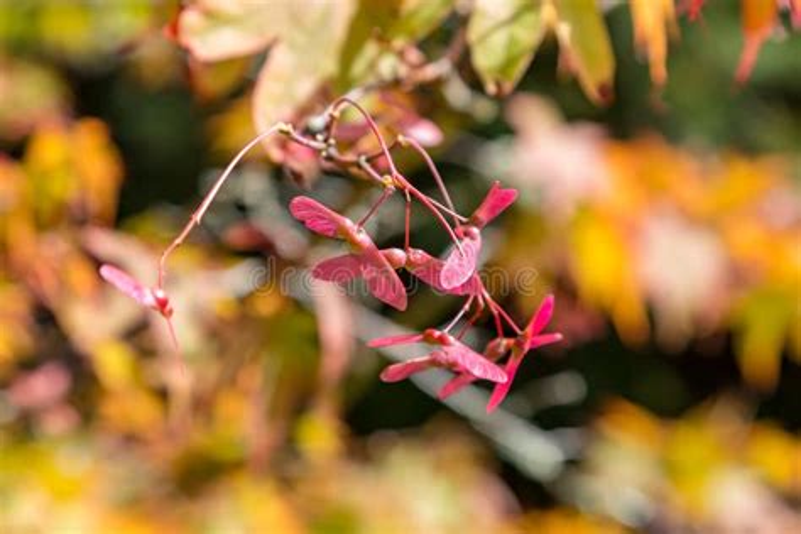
> wondering how long the slender stem @ (212, 198) is
0.040 metres
> What's the length of the vector from the maple seed @ (141, 294) to the slender stem @ (212, 198)?
0.025 metres
> The maple seed @ (141, 294) — real length?
0.023 metres
> From where this photo was taken, how far away is the slender stem @ (212, 198)?
0.369 metres
